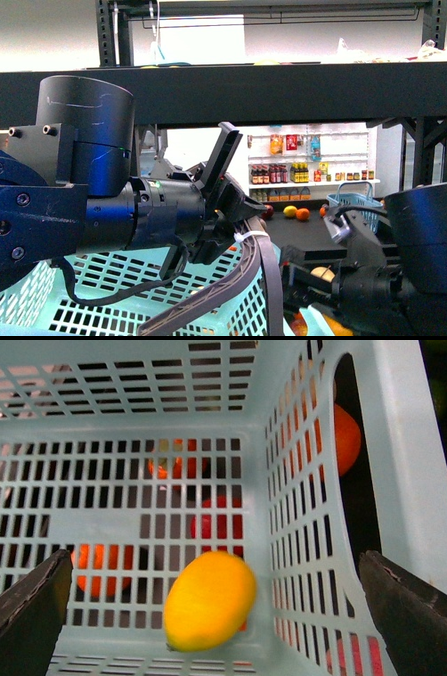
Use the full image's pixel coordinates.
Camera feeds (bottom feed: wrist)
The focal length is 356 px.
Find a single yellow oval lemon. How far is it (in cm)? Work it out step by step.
Position in the image: (209, 599)
Endpoints: (188, 650), (231, 554)
Span in the image = √((231 - 188)² + (650 - 554)²) = 105 px
Real span ≈ 8.0 cm
Distance = focal length × real span / span in the image = 356 × 8.0 / 105 = 27.1 cm
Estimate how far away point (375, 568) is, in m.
0.094
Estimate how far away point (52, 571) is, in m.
0.088
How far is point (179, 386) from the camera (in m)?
0.312
